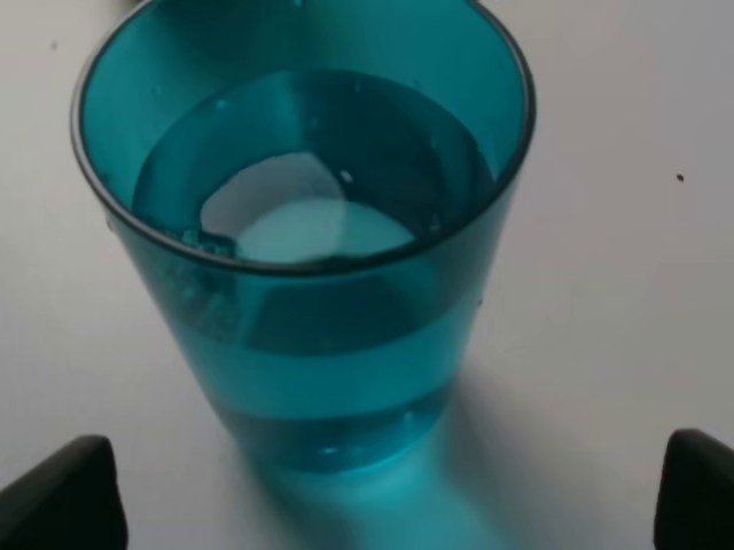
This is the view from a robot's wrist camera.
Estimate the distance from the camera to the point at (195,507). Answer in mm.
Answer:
about 167 millimeters
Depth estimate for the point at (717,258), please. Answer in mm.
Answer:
about 204 millimeters
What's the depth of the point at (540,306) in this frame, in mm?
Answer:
about 196 millimeters
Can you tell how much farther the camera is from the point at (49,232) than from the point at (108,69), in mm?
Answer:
about 100 millimeters
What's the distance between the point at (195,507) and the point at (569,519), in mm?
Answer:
about 88 millimeters
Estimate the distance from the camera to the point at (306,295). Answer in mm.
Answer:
about 91 millimeters
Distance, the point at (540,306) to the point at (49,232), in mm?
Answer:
about 146 millimeters
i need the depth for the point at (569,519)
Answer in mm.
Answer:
about 165 millimeters
